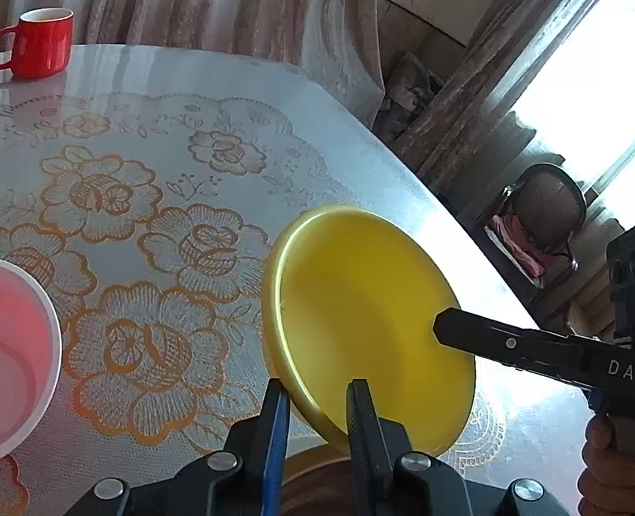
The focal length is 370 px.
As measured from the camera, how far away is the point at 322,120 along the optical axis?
569 millimetres

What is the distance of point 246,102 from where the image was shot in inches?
19.75

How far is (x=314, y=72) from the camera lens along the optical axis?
5.148ft

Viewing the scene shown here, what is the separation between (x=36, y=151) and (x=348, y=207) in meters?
0.307

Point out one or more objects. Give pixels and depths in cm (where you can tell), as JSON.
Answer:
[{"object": "shallow yellow plastic bowl", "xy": [368, 329], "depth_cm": 18.1}, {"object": "table", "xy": [210, 87], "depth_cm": 49.1}, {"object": "red ceramic mug", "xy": [37, 44]}]

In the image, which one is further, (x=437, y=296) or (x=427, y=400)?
(x=437, y=296)

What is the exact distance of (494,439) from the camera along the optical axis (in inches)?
11.25

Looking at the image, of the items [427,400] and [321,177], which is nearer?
[427,400]

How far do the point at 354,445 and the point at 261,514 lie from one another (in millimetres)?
33

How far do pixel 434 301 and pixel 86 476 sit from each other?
0.209 m

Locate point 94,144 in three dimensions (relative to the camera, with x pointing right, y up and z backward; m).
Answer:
(-0.221, 0.118, -0.311)

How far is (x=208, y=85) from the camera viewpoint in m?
0.493

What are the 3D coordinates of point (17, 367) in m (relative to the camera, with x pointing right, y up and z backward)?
(-0.176, -0.059, -0.159)

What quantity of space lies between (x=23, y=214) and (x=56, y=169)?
63 millimetres

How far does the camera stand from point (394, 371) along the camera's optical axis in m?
0.172

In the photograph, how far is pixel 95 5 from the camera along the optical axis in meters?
1.037

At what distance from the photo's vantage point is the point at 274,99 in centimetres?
54.9

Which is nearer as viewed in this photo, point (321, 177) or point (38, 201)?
point (38, 201)
